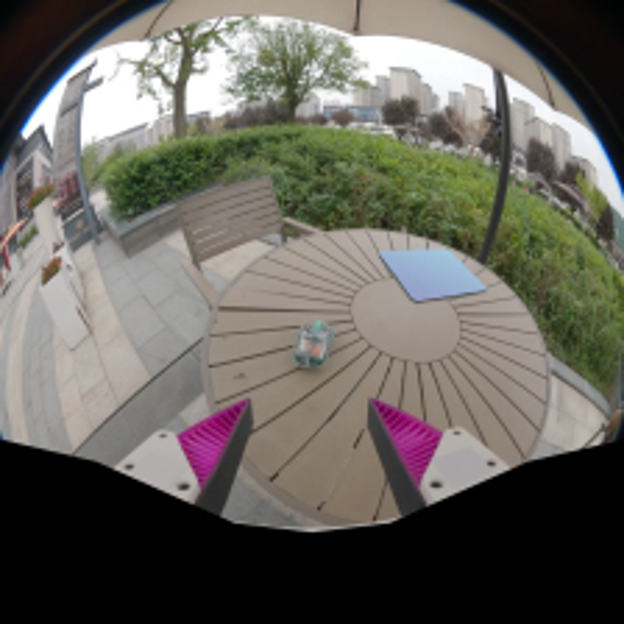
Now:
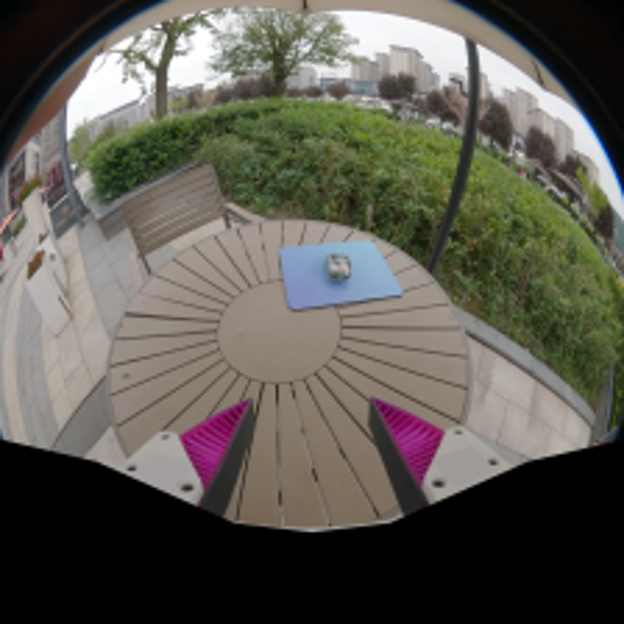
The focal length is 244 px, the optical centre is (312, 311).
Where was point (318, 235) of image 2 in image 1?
[403, 243]
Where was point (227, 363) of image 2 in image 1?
[376, 349]
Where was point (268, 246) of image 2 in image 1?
[365, 249]
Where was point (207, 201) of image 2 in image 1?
[266, 213]
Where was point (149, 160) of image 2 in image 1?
[172, 179]
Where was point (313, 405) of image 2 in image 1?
[463, 376]
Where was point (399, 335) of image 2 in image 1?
[497, 319]
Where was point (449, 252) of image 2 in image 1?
hidden
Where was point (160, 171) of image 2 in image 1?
[183, 192]
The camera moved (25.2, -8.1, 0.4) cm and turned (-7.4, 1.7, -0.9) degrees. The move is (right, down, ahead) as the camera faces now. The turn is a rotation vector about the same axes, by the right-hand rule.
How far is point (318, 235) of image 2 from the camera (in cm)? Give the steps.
Match in image 1: (403, 243)
Lens distortion: too large to triangulate
Depth: about 67.9 cm
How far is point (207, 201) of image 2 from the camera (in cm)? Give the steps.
Match in image 1: (266, 213)
Lens distortion: too large to triangulate
Depth: about 99.6 cm
